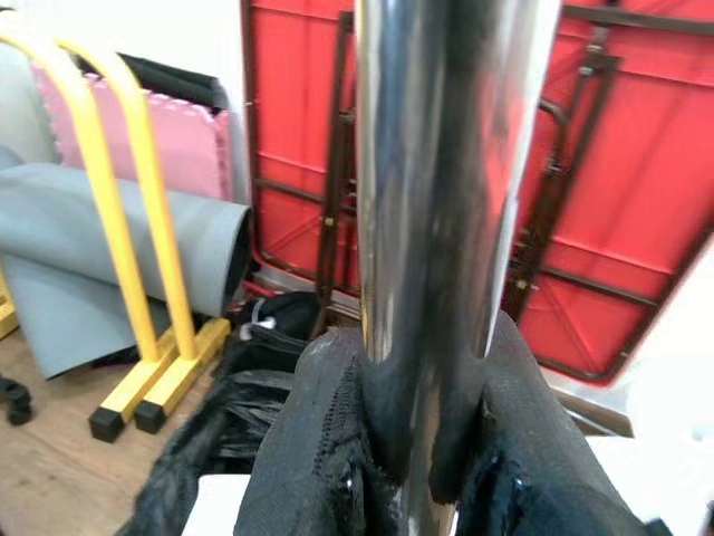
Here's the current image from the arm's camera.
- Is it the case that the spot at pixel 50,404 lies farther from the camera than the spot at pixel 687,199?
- yes
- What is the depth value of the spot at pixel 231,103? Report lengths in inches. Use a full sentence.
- The picture puts the spot at pixel 231,103 at a depth of 40.3 inches.
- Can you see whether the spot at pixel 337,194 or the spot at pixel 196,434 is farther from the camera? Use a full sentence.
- Of the spot at pixel 337,194 and the spot at pixel 196,434, the camera is farther from the spot at pixel 337,194.
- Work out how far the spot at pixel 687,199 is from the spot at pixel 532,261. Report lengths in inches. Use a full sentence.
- The Euclidean distance from the spot at pixel 687,199 to the spot at pixel 532,261 measures 9.5 inches.
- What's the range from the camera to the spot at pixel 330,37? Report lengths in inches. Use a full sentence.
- The z-distance from the camera to the spot at pixel 330,37 is 31.6 inches.
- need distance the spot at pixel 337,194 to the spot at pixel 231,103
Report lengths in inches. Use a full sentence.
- The 3D distance between the spot at pixel 337,194 and the spot at pixel 231,103 comes to 14.2 inches.
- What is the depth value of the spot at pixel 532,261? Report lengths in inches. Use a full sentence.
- Measured from the camera, the spot at pixel 532,261 is 30.8 inches away.
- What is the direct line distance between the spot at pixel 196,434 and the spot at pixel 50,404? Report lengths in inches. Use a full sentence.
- Between the spot at pixel 196,434 and the spot at pixel 50,404, the distance is 21.7 inches.
